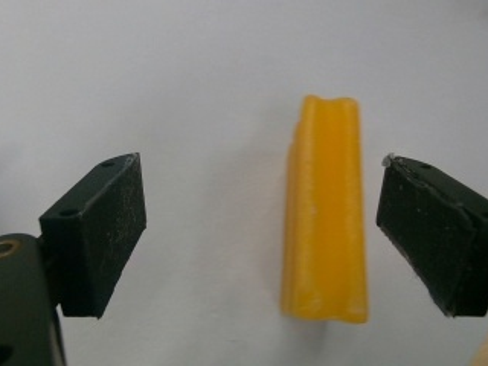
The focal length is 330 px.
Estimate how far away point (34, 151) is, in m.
0.236
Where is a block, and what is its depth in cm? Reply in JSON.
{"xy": [325, 212], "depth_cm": 14.8}
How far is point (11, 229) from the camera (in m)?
0.216
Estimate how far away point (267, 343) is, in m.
0.190
